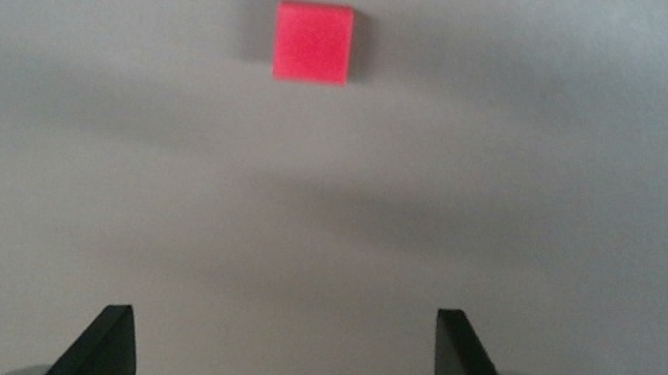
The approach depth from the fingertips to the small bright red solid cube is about 10.4 centimetres.
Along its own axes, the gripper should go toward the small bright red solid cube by 0.7 centimetres right and 10.3 centimetres up.
